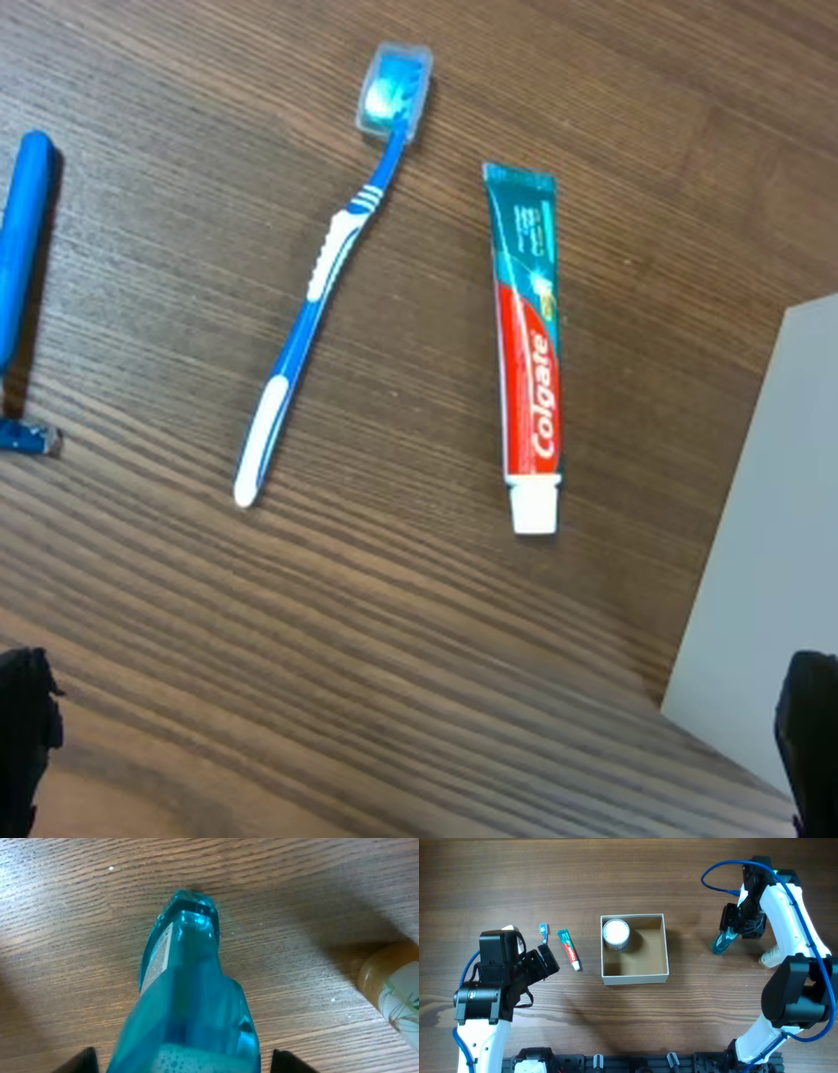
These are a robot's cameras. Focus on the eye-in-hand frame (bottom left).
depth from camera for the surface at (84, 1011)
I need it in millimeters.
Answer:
201 mm
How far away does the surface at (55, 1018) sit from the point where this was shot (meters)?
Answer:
0.202 m
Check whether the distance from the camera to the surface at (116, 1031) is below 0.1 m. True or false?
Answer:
False
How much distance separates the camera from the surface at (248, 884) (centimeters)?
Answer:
16.9 cm
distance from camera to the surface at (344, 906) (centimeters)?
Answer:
17.9 cm
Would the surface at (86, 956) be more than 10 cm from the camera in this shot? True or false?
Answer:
True
